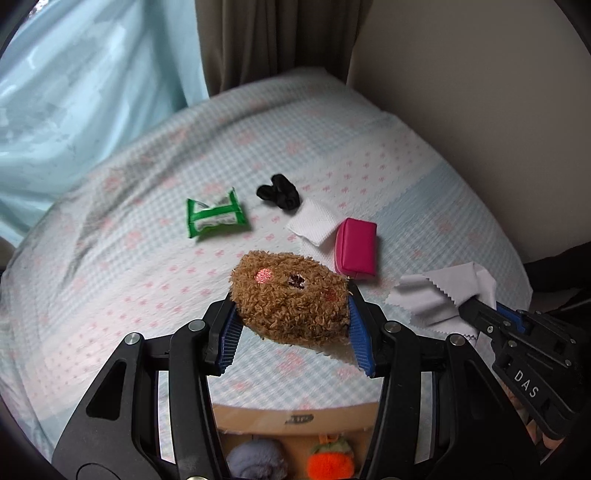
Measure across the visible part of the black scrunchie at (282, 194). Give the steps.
Physical span ≈ 5.0 cm
Edge pixels: (272, 202), (292, 183)
Span in pixels = √((292 − 272)² + (202 − 183)²) = 28 px
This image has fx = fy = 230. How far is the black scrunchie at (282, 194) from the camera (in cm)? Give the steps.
Depth = focal length × physical span ÷ span in pixels = 230 × 5.0 ÷ 28 = 41.1 cm
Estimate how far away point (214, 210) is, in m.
0.374
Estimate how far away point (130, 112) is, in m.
0.568
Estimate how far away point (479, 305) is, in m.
0.119
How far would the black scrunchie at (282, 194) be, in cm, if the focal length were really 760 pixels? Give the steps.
Depth = focal length × physical span ÷ span in pixels = 760 × 5.0 ÷ 28 = 135.7 cm
